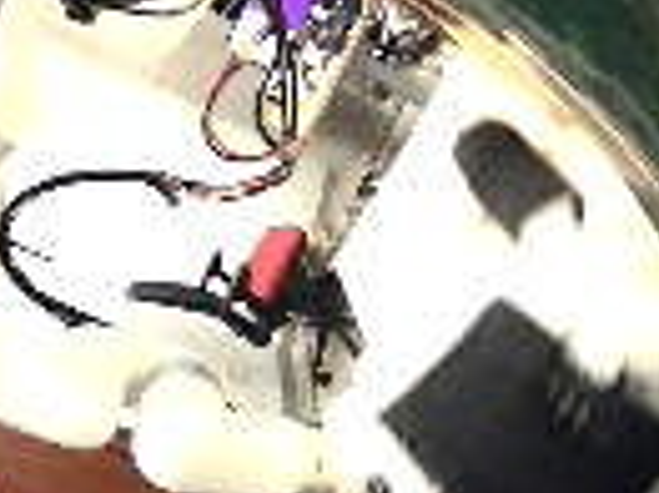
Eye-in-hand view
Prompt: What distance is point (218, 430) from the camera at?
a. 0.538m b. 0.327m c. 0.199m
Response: b.

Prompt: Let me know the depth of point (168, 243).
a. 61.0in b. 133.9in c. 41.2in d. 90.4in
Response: d.

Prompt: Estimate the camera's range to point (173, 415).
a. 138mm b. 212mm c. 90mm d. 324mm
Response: d.

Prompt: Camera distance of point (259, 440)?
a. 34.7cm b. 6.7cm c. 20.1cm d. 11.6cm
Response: a.

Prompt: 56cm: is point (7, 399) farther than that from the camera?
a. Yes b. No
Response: b.

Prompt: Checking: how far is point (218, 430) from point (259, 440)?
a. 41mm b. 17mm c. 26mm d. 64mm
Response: a.

